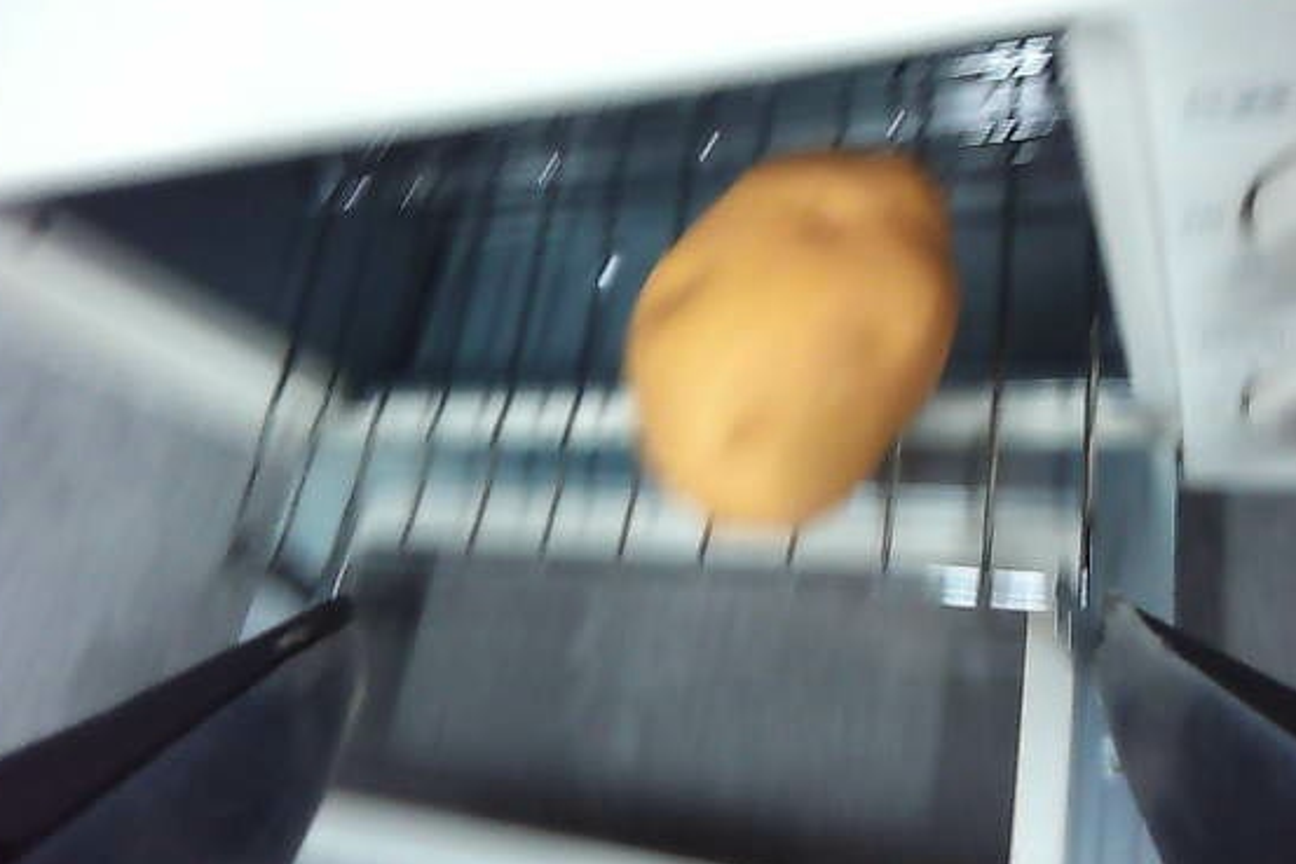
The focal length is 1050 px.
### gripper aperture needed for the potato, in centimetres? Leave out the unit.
8.3

